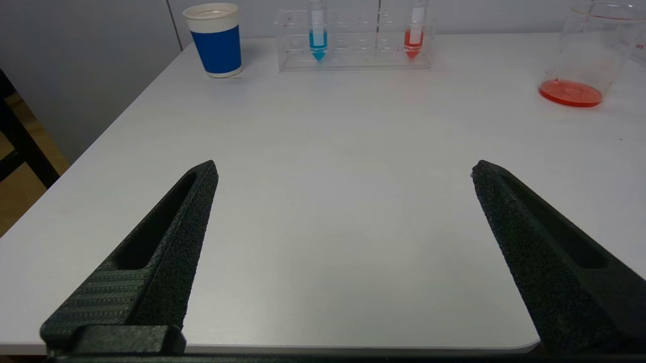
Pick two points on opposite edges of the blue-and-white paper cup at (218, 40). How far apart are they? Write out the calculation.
Real size ≈ 6.5 cm
Edges: (194, 42), (240, 39)
Apparent size = sqrt((240 - 194)^2 + (42 - 39)^2) = 46 px
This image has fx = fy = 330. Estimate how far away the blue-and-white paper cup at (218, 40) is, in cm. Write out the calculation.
Depth = focal length * real size / apparent size = 330 * 6.5 / 46 = 46.6 cm
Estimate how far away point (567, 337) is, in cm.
7.3
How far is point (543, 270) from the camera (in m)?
0.081
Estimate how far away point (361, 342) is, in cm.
20.2
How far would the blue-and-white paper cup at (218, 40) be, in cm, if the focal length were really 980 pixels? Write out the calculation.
Depth = focal length * real size / apparent size = 980 * 6.5 / 46 = 138.5 cm
